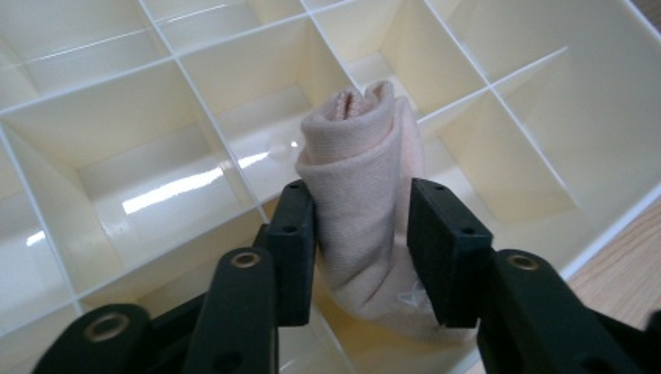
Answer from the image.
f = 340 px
the spot at pixel 275,16 to the cream divider tray at pixel 158,117 dist (mm)	77
range to the cream divider tray at pixel 158,117 (mm)	145
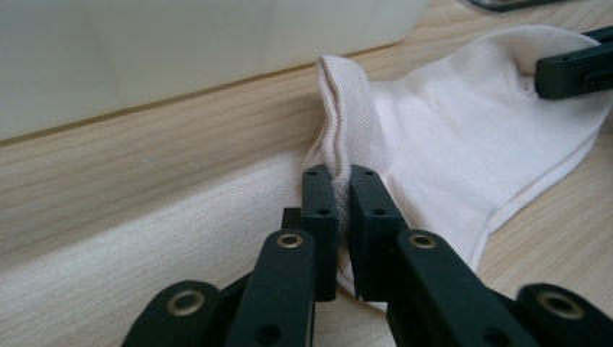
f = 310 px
the spot at pixel 120,32 to the spot at pixel 464,48 dist (mm)	167
range to the spot at pixel 499,94 (mm)	168
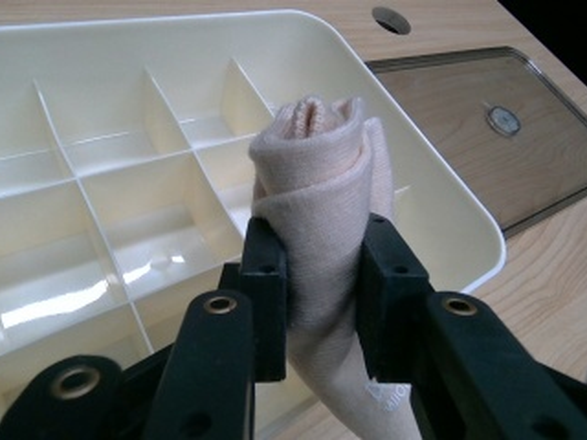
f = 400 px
the rolled pale pink cloth at pixel 329,193 to the spot at pixel 11,204 dist (mm)	153
range to the rolled pale pink cloth at pixel 329,193 (mm)	79
